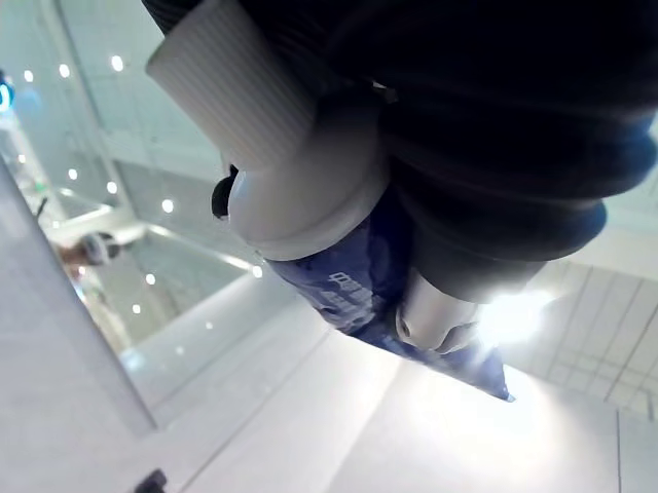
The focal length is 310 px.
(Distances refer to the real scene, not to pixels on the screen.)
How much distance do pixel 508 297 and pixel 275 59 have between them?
84 mm

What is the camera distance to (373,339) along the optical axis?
13.0cm

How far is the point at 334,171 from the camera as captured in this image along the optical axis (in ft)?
0.247

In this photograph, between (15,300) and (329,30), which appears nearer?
(329,30)

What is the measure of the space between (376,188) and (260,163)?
29 millimetres

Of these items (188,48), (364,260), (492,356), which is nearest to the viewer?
(188,48)

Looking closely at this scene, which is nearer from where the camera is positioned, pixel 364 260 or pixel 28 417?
pixel 364 260

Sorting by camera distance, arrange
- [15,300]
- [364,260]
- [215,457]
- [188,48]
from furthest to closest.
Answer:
[215,457] > [15,300] > [364,260] > [188,48]

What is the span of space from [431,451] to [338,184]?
4.245 ft

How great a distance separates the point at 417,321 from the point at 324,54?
0.082 meters

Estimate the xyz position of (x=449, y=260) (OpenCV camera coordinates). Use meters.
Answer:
(0.030, 0.001, 0.083)

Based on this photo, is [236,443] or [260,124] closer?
[260,124]

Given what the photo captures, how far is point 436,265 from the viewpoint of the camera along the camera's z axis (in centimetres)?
8.7

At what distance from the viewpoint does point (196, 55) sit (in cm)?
6.0

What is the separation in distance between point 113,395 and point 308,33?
0.784 m

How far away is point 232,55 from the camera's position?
62 millimetres

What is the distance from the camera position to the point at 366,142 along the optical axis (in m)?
0.075

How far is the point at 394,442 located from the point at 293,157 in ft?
4.222

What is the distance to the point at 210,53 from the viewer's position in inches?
2.39

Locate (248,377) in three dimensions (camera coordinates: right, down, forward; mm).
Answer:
(-274, 373, 961)

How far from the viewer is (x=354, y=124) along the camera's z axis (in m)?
0.076

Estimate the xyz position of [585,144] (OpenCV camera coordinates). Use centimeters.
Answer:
(4.3, -2.0, 5.5)

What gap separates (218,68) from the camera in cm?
6.2
